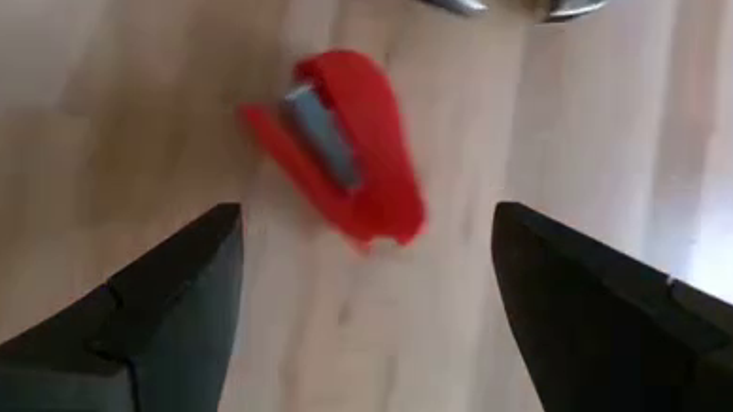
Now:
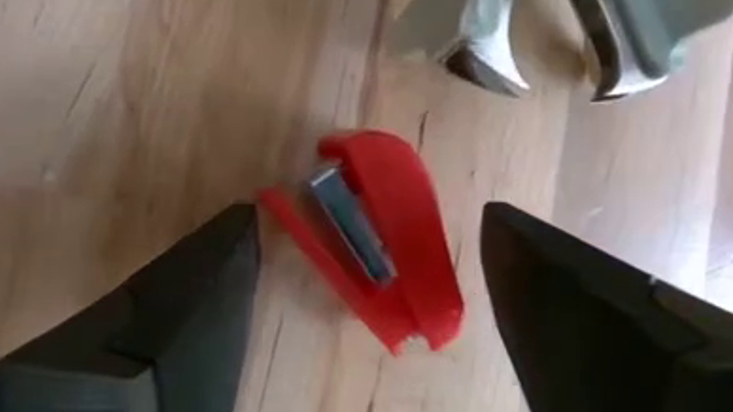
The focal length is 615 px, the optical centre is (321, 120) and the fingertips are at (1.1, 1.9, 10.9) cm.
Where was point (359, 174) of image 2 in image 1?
[332, 91]
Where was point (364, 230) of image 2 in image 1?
[336, 142]
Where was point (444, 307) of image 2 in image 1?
[410, 208]
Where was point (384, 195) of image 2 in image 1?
[354, 110]
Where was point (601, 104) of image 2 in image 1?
[551, 25]
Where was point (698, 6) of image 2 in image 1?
out of view
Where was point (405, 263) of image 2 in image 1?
[372, 171]
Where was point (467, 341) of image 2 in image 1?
[432, 238]
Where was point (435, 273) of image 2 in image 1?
[400, 178]
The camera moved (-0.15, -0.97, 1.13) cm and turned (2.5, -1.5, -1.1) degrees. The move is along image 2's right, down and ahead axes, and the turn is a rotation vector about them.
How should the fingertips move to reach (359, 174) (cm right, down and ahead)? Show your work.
In image 1: (332, 91)
Lens distortion: small
With the camera's turn undone = (332, 91) rotated by (-2.5, 1.5, 1.1) degrees = (348, 118)
Shift in y = 118 - 174 = -56 px
Pixels from centre = 118 - 120 = -2 px
Depth = (focal length × move down - pixels from centre × move ahead) / shift = (615 × (-0.97) - (-2) × 1.13) / (-56) = (-596.55 - (-2.26)) / (-56) = -594.29 / (-56) = 10.6 cm
Right of the camera = (x - centre x) × depth / focal length = (359 - 321) × 10.6 / 615 = 0.7 cm
Down from the camera = (y - centre y) × depth / focal length = (174 - 120) × 10.6 / 615 = 0.9 cm
From the fingertips = (right, down, depth) - fingertips = (0.7, 0.9, 10.6) - (1.1, 1.9, 10.9) = (-0.4, -1.0, -0.3) cm
If I closed now, would that point be between the fingertips? yes
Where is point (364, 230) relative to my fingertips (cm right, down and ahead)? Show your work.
In image 1: (336, 142)
Lens distortion: small
With the camera's turn undone = (336, 142) rotated by (-2.5, 1.5, 1.1) degrees = (351, 169)
Shift in y = 169 - 230 = -61 px
Pixels from centre = 169 - 120 = 49 px
Depth = (focal length × move down - pixels from centre × move ahead) / shift = (615 × (-0.97) - 49 × 1.13) / (-61) = (-596.55 - 55.37) / (-61) = -651.92 / (-61) = 10.7 cm
Right of the camera = (x - centre x) × depth / focal length = (364 - 321) × 10.7 / 615 = 0.7 cm
Down from the camera = (y - centre y) × depth / focal length = (230 - 120) × 10.7 / 615 = 1.9 cm
From the fingertips = (right, down, depth) - fingertips = (0.7, 1.9, 10.7) - (1.1, 1.9, 10.9) = (-0.4, 0.0, -0.2) cm
If I closed now, would that point be between the fingertips? yes
